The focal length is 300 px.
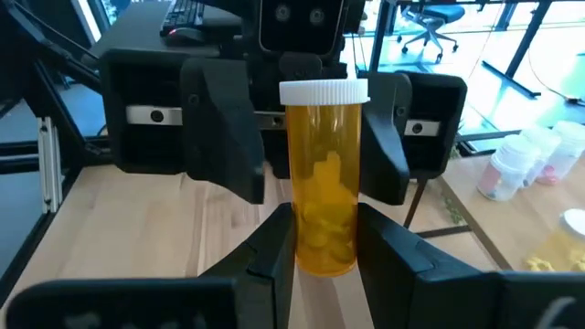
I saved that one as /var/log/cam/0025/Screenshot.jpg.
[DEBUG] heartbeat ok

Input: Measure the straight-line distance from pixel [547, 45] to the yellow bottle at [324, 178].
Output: 4385 mm
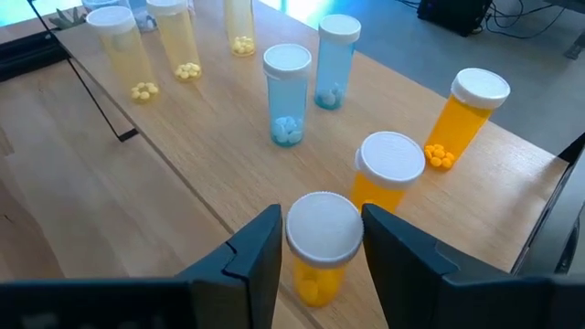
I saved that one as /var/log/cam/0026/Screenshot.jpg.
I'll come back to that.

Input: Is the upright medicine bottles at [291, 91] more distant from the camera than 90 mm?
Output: yes
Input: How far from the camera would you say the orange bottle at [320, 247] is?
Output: 93 mm
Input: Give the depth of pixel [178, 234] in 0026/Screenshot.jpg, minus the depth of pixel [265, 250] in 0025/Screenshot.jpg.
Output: 246 mm
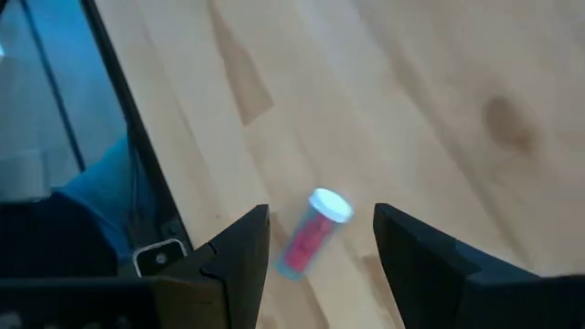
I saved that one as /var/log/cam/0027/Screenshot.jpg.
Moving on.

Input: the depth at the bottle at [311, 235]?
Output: 197 mm
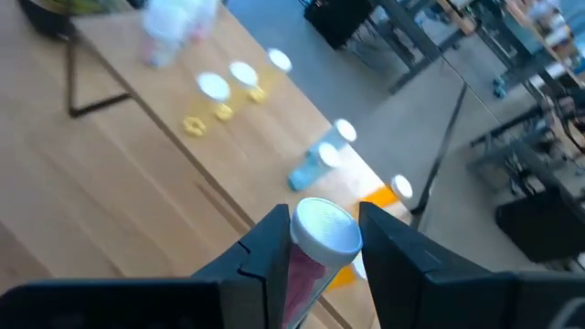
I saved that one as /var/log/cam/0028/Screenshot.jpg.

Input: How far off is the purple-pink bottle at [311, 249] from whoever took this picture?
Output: 95 mm
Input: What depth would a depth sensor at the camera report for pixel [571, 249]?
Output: 2571 mm
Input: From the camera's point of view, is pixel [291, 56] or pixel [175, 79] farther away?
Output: pixel [291, 56]
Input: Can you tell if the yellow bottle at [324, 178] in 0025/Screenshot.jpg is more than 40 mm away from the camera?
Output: yes
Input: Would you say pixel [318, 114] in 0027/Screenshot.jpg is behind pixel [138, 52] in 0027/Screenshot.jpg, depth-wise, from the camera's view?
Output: no
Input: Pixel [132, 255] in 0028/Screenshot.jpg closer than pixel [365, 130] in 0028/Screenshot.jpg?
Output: yes
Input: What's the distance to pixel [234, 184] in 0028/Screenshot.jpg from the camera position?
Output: 282 mm
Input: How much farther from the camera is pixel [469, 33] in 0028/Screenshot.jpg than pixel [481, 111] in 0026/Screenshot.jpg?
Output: 1961 mm
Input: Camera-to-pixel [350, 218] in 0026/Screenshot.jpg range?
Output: 99 mm
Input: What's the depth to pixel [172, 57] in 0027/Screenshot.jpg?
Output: 269 mm
